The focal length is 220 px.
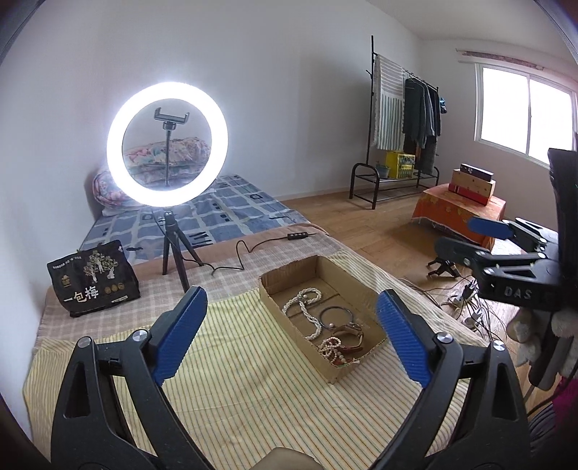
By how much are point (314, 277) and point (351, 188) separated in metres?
1.760

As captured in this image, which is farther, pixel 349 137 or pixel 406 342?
pixel 349 137

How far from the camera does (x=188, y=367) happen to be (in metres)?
0.302

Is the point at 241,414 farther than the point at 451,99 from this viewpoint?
No

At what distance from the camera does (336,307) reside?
449mm

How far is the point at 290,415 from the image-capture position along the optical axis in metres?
0.241

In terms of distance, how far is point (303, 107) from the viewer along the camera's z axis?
1.771 metres

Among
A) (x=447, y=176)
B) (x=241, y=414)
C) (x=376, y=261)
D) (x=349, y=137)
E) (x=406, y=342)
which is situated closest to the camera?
(x=406, y=342)

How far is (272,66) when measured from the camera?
147.8cm

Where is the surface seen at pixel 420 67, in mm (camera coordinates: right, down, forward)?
(1960, -2415, 2243)

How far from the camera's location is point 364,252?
50.48 inches

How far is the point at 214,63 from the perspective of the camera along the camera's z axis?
1.258m

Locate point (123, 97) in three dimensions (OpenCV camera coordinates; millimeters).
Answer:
(-1164, -915, 1019)

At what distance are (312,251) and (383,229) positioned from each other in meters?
1.113

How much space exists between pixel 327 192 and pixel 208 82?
1564 millimetres

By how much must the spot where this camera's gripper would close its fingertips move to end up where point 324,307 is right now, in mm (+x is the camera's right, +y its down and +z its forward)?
(73, 134, 320)

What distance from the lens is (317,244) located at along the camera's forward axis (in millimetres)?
700

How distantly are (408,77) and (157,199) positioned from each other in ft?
8.698

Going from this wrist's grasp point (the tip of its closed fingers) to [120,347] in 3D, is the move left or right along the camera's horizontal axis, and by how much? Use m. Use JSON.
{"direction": "left", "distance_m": 0.060}

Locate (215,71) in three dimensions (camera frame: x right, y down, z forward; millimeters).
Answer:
(-560, -1170, 1294)

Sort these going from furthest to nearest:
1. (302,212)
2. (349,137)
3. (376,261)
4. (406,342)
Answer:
(349,137), (302,212), (376,261), (406,342)

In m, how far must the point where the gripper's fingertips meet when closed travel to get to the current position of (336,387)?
0.282

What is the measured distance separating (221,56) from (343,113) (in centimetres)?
128.9

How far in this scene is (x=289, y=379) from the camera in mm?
302

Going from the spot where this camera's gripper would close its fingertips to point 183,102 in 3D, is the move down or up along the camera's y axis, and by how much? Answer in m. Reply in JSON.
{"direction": "up", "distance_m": 0.281}

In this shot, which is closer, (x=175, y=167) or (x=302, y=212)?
(x=175, y=167)

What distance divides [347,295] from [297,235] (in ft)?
1.041
